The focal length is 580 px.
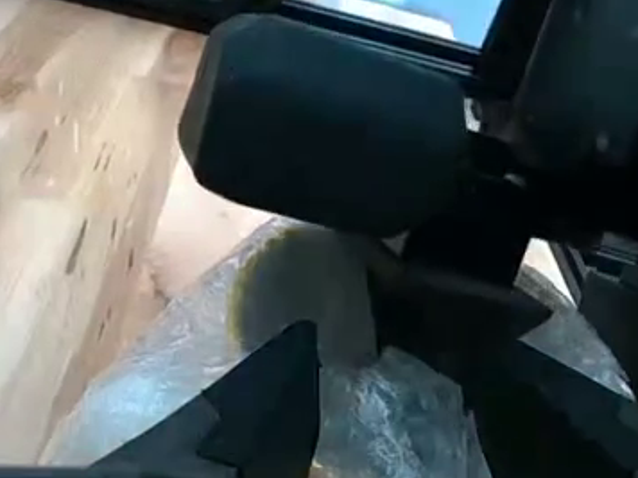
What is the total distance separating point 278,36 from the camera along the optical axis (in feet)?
0.331

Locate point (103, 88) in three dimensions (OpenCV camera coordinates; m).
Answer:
(-0.120, -0.084, 0.330)

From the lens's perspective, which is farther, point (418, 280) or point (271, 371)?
point (418, 280)

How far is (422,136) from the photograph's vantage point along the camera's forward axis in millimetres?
102

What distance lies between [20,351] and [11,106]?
0.152 metres

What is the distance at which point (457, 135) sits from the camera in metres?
0.104

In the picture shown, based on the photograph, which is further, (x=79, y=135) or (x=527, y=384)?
(x=79, y=135)

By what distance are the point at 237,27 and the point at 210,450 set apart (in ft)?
0.236

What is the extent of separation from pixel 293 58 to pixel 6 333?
161 millimetres

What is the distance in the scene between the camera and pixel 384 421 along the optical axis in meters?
0.115

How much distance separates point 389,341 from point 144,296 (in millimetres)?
134

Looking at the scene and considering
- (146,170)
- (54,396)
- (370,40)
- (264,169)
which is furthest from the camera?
(370,40)

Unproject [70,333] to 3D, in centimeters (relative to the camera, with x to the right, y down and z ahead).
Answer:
(-8.9, 3.4, 21.1)

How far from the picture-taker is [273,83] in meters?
0.097

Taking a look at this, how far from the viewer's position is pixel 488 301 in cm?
12.5

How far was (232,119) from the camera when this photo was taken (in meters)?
0.098

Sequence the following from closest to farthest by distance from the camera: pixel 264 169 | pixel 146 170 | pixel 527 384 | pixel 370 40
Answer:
pixel 527 384, pixel 264 169, pixel 146 170, pixel 370 40

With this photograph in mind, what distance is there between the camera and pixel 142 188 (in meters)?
0.278

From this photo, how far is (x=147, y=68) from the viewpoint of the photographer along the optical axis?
1.174 ft

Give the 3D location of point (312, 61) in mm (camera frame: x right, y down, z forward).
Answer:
(-1, -30, 100)

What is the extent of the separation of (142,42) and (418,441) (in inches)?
13.45

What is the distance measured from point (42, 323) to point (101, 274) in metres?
0.031

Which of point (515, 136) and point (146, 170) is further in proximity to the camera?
point (146, 170)
